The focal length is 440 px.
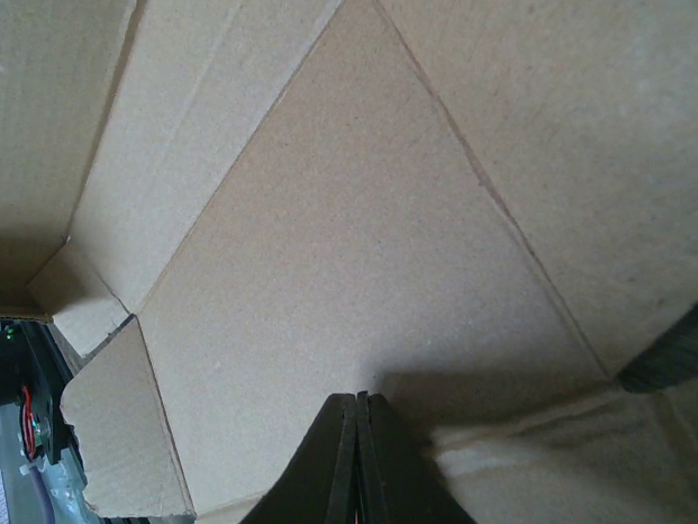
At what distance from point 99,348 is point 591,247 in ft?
0.775

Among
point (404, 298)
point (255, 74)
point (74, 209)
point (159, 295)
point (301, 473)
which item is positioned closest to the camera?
point (301, 473)

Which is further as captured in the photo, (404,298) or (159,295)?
(159,295)

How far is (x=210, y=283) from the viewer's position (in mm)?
152

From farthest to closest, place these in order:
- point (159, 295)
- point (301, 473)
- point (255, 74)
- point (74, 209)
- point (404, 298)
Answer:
point (74, 209), point (159, 295), point (255, 74), point (404, 298), point (301, 473)

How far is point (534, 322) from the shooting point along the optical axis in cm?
7.6

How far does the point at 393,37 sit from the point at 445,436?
0.269 ft

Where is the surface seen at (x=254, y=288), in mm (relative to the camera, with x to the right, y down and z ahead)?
(-28, 8, 133)

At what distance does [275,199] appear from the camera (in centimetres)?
12.1

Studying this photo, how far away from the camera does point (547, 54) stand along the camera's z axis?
71 mm

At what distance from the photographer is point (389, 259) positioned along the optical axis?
9.6 centimetres

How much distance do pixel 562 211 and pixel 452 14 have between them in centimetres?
4.1

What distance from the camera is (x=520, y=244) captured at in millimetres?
76

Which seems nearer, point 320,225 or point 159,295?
point 320,225

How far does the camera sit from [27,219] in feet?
0.639

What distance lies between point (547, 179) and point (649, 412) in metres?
0.040

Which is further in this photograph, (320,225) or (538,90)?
(320,225)

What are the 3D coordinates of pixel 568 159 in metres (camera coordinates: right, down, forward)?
(0.035, -0.017, 0.070)

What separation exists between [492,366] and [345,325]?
1.47 inches

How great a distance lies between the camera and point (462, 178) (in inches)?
3.25

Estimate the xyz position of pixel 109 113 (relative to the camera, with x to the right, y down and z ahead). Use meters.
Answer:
(-0.095, -0.059, 0.173)

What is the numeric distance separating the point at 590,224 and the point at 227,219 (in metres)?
0.105

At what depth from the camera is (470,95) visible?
0.263ft
